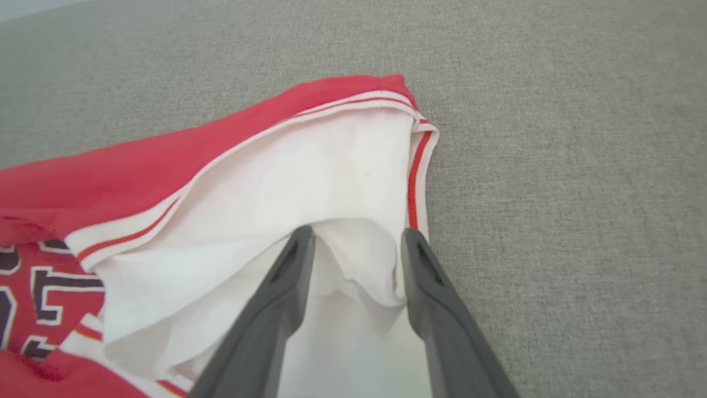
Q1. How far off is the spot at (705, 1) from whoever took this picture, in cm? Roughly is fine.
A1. 20

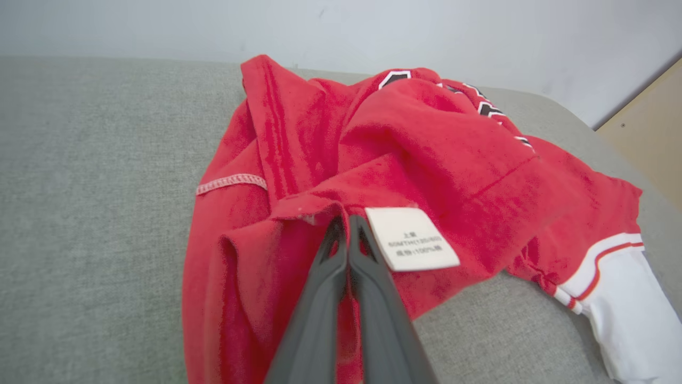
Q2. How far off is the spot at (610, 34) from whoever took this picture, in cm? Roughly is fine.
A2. 68

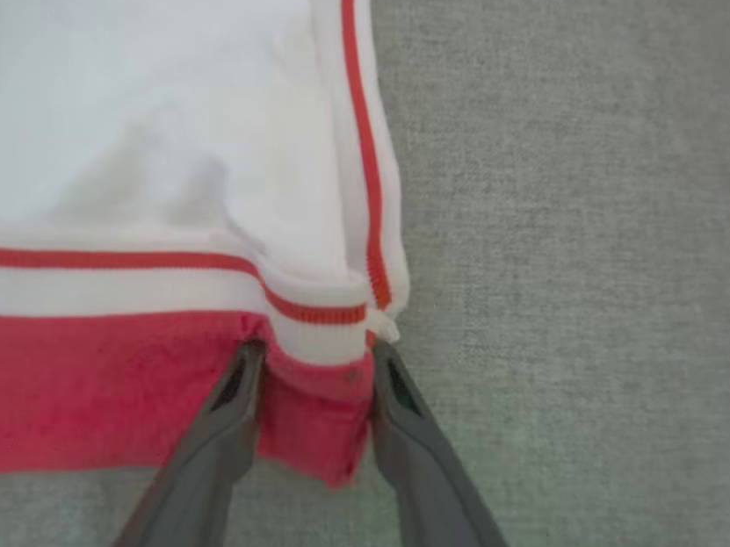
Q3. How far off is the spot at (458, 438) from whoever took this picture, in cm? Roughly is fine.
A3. 10

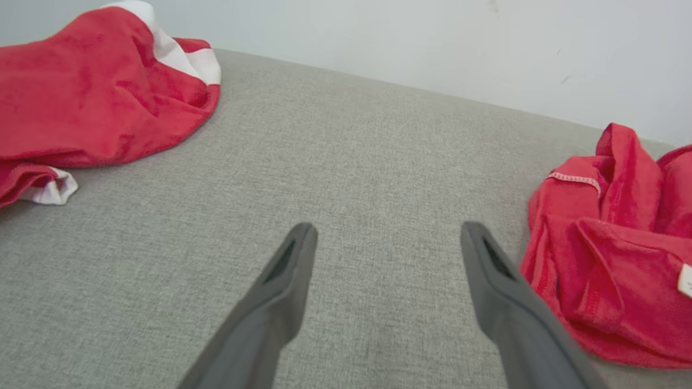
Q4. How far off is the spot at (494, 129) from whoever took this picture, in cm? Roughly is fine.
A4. 33

